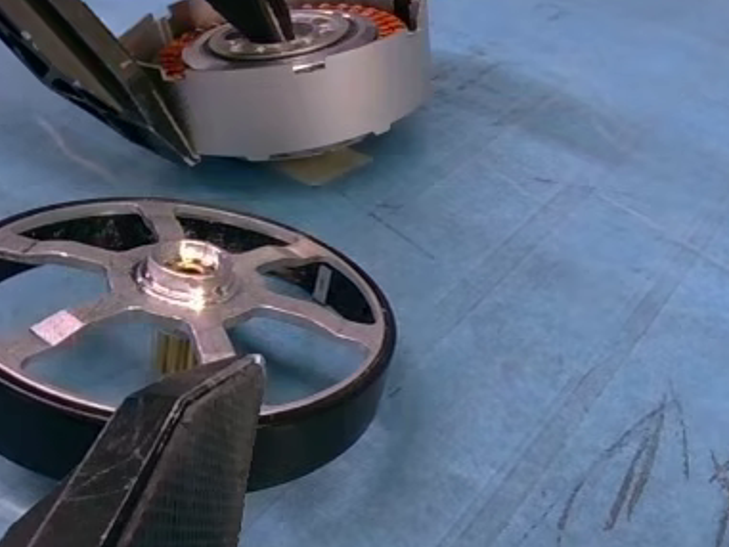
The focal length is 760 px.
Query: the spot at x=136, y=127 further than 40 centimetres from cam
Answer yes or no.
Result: no
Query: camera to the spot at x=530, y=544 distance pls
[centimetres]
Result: 13.6 centimetres
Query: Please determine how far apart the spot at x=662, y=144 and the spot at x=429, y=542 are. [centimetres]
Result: 16.7 centimetres
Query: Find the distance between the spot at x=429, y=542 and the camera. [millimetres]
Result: 137 millimetres
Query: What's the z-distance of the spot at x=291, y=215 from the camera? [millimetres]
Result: 218 millimetres
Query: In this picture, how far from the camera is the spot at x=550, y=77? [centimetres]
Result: 28.3 centimetres
